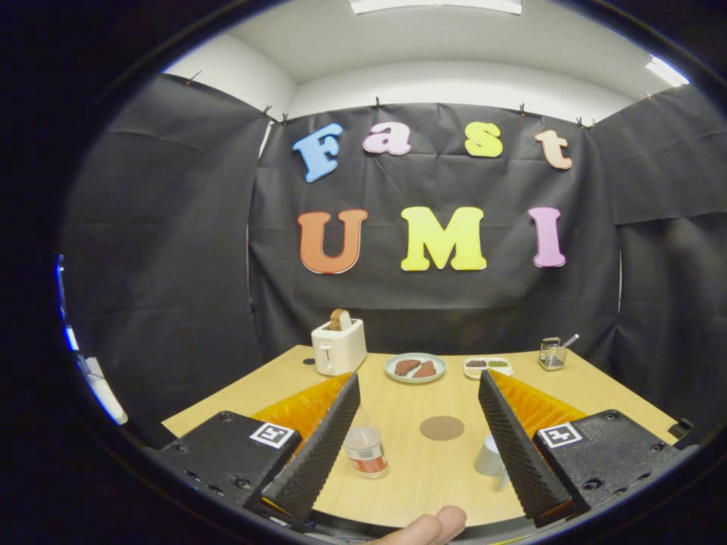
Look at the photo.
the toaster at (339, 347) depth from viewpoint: 71.2 centimetres
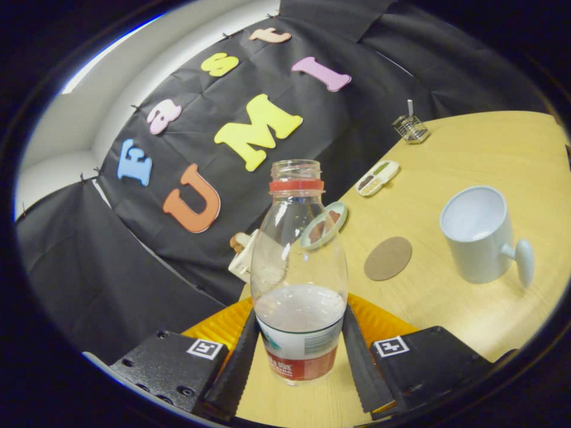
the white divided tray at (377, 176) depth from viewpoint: 57.6 centimetres
